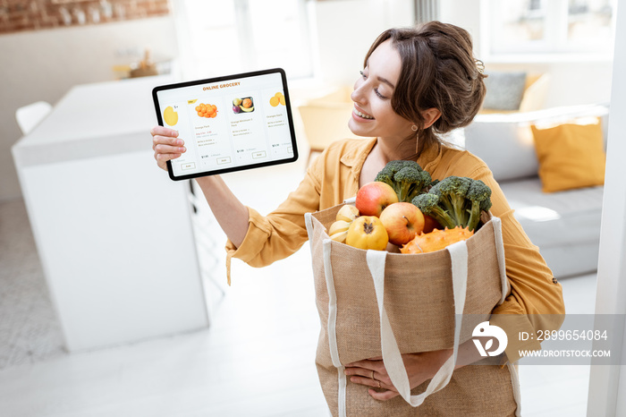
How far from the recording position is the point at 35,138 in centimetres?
239

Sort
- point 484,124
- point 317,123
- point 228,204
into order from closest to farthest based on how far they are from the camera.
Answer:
1. point 228,204
2. point 484,124
3. point 317,123

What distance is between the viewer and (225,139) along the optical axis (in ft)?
3.46

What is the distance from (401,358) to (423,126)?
1.59 feet

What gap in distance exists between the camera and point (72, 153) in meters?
2.31

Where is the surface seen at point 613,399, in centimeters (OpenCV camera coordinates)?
(49, 31, 91)

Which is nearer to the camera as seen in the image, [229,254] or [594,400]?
[594,400]

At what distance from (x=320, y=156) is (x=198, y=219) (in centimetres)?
276

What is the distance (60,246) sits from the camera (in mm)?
2379

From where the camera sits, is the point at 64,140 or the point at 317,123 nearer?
the point at 64,140

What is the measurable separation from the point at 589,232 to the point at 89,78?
14.8 feet

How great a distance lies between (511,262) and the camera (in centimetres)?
99

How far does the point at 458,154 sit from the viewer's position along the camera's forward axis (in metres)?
1.12

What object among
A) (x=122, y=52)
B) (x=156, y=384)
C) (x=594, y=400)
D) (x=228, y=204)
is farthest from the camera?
(x=122, y=52)

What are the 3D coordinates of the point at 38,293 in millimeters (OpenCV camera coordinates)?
(-1574, 485, 3172)

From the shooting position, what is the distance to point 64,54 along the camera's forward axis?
16.8 feet

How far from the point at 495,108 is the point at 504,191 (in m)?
2.18

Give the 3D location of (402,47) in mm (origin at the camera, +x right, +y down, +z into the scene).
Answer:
(171, -306, 1054)

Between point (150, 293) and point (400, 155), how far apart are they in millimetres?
1681

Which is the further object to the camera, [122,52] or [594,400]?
[122,52]

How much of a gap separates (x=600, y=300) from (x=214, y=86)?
0.77m

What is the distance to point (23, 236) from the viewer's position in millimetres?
4180

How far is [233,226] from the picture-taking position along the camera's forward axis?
1.19 meters
